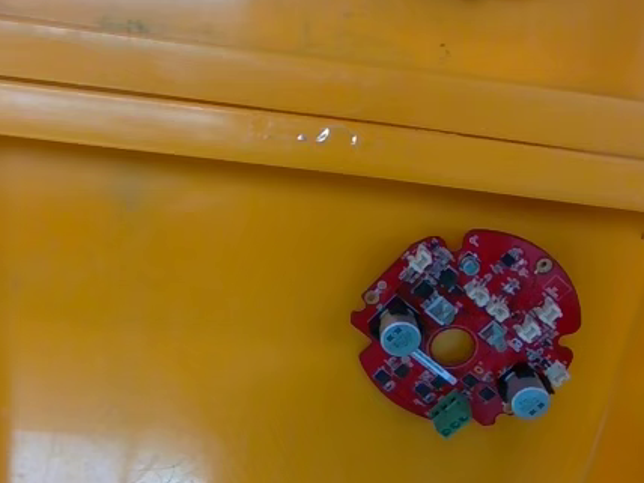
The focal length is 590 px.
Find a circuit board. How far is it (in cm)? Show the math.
Position in the image: (509, 300)
Edges: (369, 376), (566, 275)
Size in pixels = sqrt((566 - 369)^2 + (376 - 275)^2) = 221 px
Actual size: about 9.1 cm
Distance from the camera = focal length * actual size / size in pixels = 590 * 9.1 / 221 = 24.3 cm
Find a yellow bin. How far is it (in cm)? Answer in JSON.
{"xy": [170, 139], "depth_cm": 17.0}
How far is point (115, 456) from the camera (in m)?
0.279
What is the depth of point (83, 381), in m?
0.265
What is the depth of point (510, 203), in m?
0.241
